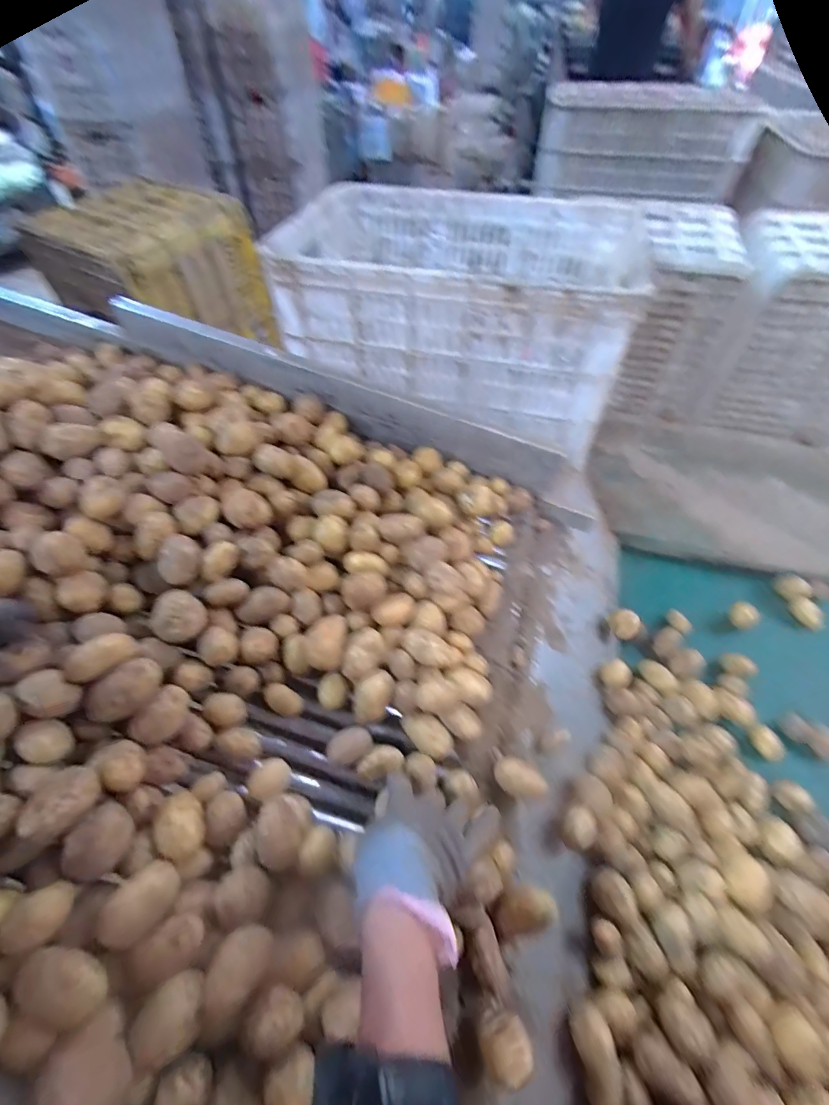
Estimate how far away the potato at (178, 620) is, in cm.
50.9
